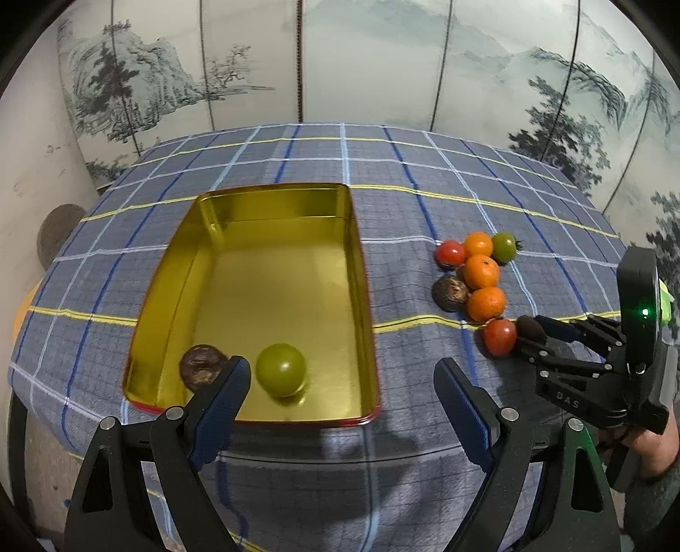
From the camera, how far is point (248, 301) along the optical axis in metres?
0.227

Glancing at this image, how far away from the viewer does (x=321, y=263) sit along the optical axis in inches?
10.22

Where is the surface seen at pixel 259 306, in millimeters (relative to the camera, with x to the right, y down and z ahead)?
(-73, 17, 225)

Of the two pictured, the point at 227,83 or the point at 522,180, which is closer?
the point at 522,180

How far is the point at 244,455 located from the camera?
145 mm

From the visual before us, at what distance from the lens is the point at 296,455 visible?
0.149m

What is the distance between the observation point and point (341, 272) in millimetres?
253

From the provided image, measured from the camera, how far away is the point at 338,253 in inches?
10.55

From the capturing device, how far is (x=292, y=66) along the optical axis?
2.116ft

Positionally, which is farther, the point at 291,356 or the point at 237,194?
the point at 237,194

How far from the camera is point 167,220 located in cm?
30.2

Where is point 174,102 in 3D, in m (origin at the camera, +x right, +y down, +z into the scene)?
(-0.772, -0.858, 0.790)

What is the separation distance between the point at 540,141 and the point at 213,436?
1.208 metres

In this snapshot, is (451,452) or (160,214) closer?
(451,452)

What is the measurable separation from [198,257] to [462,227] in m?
0.323

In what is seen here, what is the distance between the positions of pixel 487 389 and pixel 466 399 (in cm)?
13.6

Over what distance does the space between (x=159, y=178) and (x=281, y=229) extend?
338mm

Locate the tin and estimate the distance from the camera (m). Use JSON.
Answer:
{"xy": [361, 272], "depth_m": 0.204}
